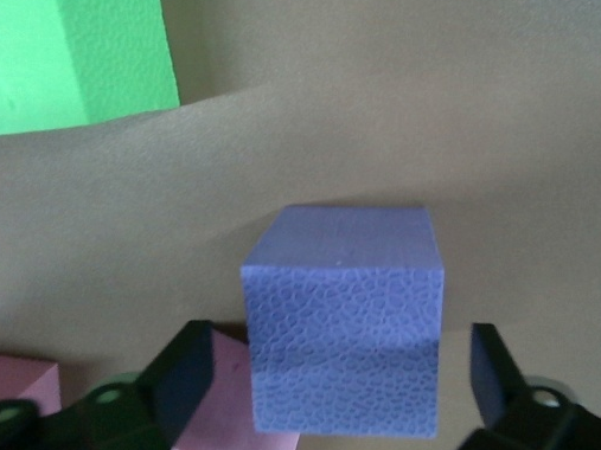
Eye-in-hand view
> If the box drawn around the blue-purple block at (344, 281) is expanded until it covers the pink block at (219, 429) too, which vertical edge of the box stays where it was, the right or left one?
right
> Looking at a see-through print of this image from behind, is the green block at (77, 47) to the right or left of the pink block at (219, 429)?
right
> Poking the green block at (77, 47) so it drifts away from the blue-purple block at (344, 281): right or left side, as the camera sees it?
right
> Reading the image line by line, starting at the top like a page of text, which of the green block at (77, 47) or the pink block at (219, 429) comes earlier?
the green block
